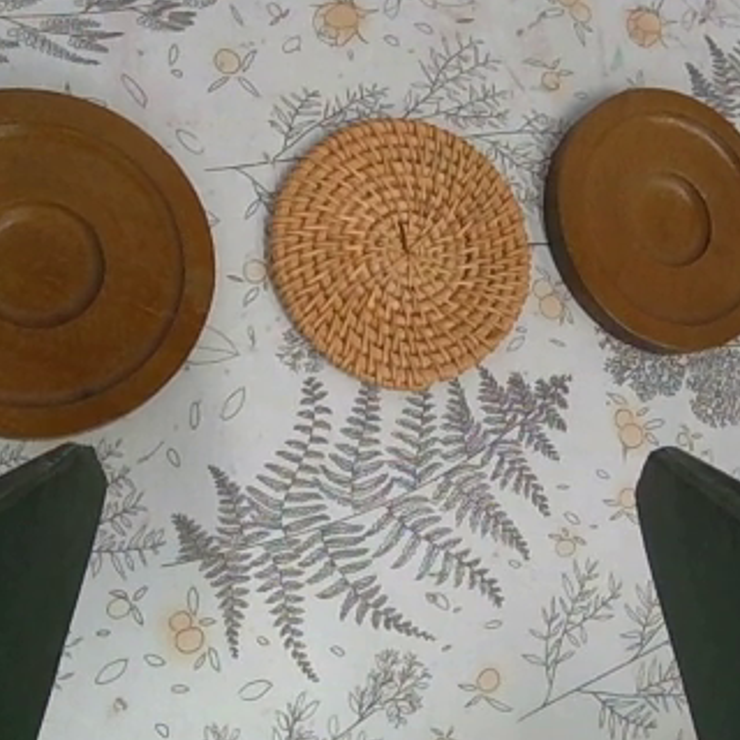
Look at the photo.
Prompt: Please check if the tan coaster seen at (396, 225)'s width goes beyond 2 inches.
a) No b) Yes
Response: b) Yes

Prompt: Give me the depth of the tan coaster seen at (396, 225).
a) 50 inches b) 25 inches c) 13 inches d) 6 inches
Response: c) 13 inches

